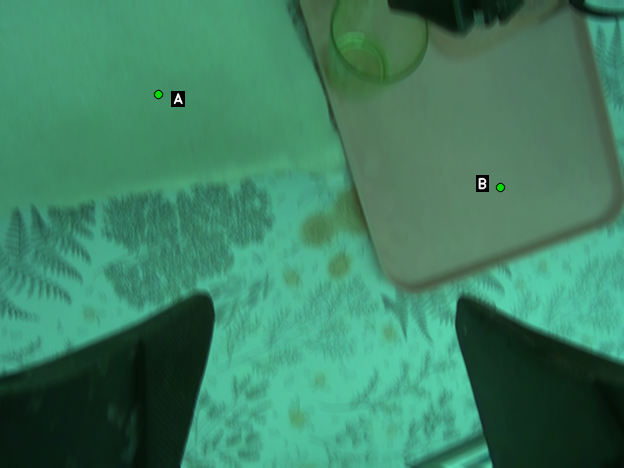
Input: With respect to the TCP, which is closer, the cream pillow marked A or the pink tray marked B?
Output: Looks like the cream pillow.
